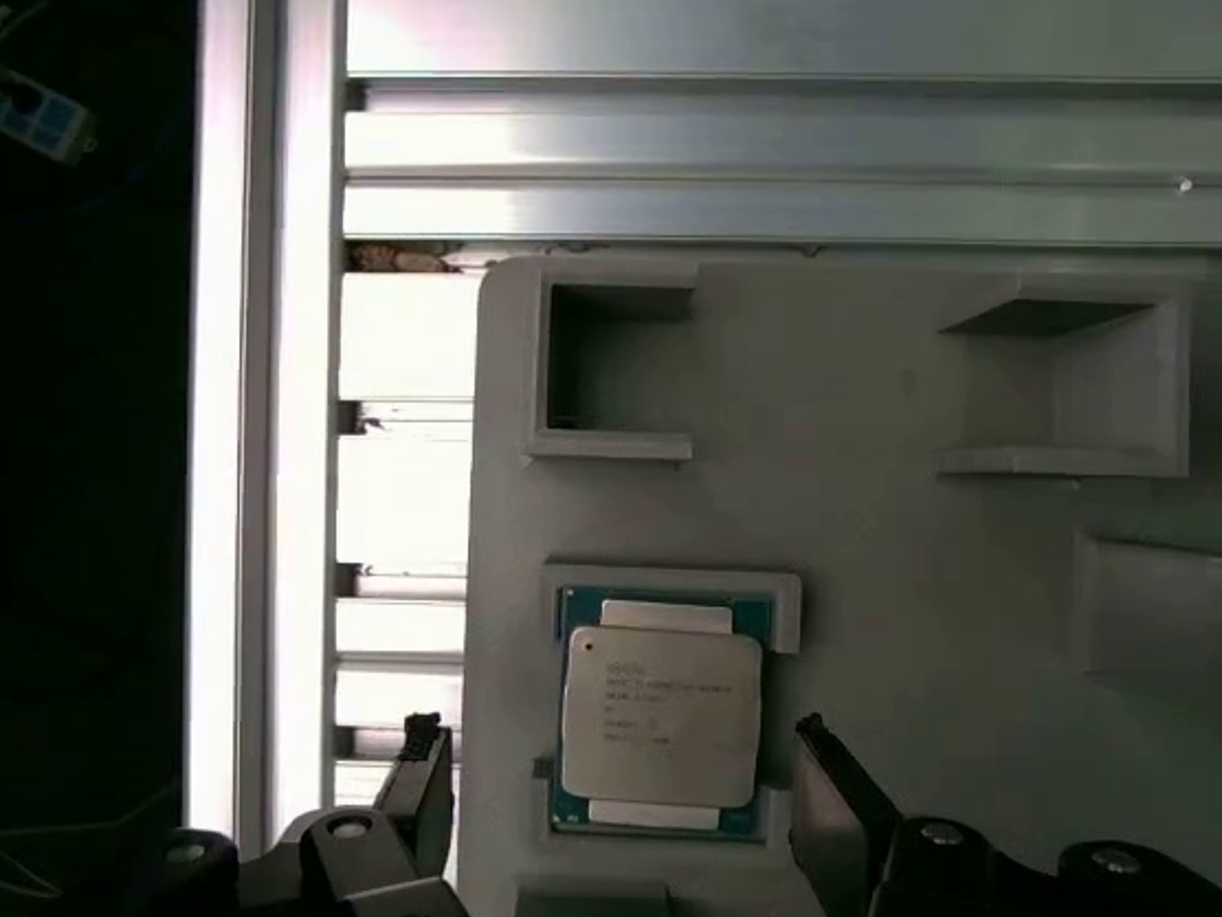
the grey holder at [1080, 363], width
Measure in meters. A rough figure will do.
0.05 meters
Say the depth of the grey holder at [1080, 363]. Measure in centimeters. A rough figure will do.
19 centimeters
